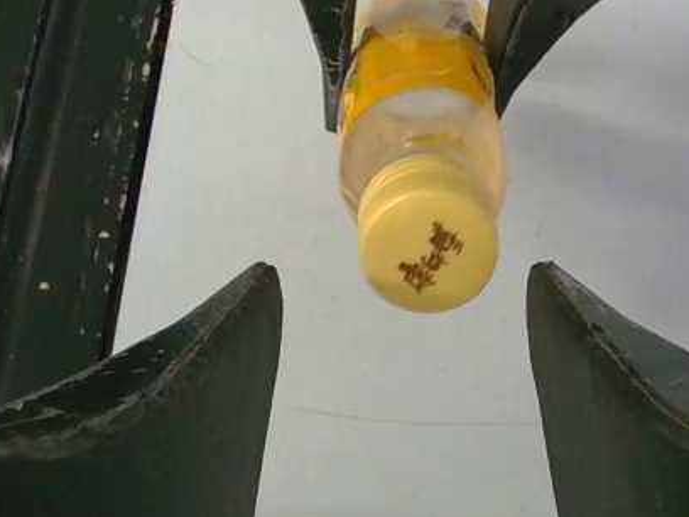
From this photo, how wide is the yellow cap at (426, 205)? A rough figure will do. It's about 3 cm across.
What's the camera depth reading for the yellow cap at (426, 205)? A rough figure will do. Somewhere near 15 cm.
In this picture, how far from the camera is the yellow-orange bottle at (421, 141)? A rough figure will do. Approximately 17 cm.
